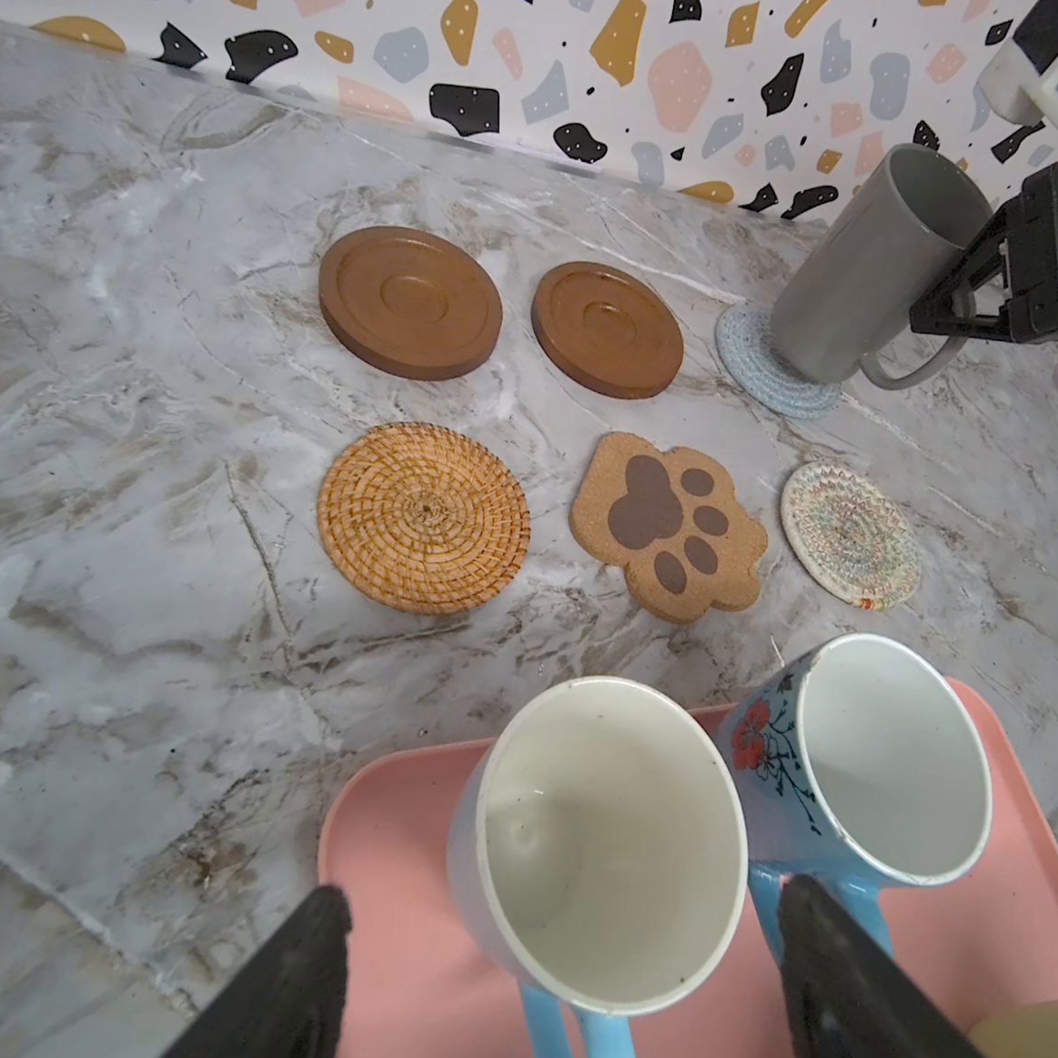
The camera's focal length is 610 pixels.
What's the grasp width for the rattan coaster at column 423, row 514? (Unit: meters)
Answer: about 0.105 m
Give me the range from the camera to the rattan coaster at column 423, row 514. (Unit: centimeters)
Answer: about 31.1 cm
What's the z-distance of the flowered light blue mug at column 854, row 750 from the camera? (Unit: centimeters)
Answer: about 26.0 cm
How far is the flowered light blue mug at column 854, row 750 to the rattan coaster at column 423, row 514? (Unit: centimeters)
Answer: about 22.3 cm
